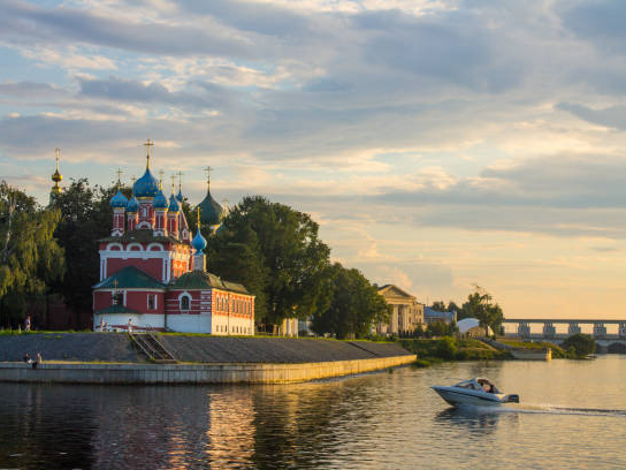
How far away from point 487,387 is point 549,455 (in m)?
19.1

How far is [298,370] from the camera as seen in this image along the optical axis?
7346 centimetres

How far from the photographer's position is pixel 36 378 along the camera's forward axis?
63.2 m

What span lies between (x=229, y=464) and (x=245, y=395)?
25.9 metres

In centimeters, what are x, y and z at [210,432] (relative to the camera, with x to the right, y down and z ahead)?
(-509, 977, 4241)

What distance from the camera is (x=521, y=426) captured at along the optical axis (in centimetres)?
4808

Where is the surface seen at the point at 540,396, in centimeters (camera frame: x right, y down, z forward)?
(1857, 1322, 6972)

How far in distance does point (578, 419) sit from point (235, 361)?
107 feet

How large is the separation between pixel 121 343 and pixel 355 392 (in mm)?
19672

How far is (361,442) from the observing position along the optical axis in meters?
40.9

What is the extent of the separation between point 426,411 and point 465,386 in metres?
3.67

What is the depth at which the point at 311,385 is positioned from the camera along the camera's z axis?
72506 millimetres

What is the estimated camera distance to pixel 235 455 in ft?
119

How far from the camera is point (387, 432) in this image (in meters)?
44.8

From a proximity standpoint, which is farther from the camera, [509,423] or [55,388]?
[55,388]

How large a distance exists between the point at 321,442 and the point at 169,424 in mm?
8700

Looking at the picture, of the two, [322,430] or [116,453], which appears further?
[322,430]

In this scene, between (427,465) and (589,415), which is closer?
(427,465)

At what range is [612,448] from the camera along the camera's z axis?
133 feet

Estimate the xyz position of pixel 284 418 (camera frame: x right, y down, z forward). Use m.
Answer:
(-1.60, 10.40, 48.49)

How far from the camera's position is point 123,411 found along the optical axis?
159ft

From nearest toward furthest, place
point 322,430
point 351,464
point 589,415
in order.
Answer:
point 351,464
point 322,430
point 589,415

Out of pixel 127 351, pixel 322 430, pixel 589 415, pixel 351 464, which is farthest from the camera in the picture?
pixel 127 351
